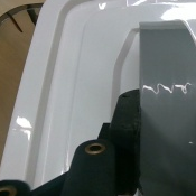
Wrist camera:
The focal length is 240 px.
Could you figure out which of the white lid @ (78, 71) and the surface at (45, 141) is farther away?
The white lid @ (78, 71).
Which of these is closer to the viewer: the surface at (54, 121) or the surface at (50, 66)?
The surface at (54, 121).
Roughly how far is the surface at (48, 111) from the white lid @ (78, 71) in the actual scene?
3.2 centimeters.
What's the camera depth reading for the surface at (182, 159)?
7.4 centimeters.
How far from the camera would you say the surface at (65, 111) is?
14.4 centimeters.
Tell me how far into the scene the surface at (48, 111) sits, measured from the camera.
14.9 centimeters.
